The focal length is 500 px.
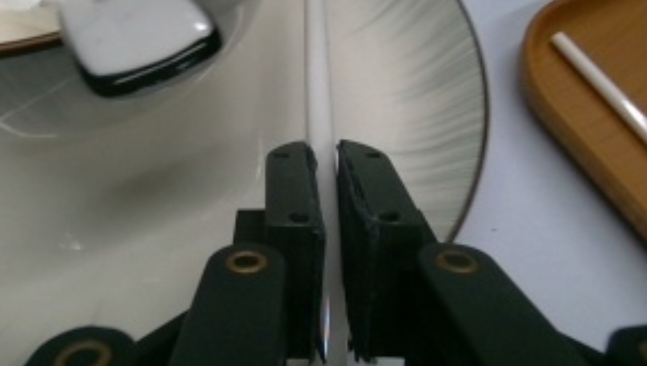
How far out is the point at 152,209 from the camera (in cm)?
13.3

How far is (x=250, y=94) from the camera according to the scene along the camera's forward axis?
0.500 ft

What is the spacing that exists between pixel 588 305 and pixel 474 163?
2.19 inches

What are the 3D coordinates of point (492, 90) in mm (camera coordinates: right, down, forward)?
(56, -31, 172)

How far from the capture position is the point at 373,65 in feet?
0.518

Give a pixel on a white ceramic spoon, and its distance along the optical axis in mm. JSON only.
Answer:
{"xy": [133, 24], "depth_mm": 58}

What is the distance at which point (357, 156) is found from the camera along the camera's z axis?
97 millimetres

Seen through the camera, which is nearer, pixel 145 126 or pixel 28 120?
pixel 28 120

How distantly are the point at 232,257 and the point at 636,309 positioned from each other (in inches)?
4.89

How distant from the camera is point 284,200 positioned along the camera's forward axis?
82 mm

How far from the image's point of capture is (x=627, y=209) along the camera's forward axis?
0.487ft

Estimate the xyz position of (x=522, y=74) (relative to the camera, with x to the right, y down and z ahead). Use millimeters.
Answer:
(63, -35, 163)

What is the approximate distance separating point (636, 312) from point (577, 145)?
0.157ft

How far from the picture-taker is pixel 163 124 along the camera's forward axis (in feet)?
0.470

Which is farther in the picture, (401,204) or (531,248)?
(531,248)

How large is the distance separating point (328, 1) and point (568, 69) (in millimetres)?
85

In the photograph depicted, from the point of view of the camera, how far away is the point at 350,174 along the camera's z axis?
0.093m

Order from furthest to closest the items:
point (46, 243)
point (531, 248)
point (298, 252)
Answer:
point (531, 248) → point (46, 243) → point (298, 252)
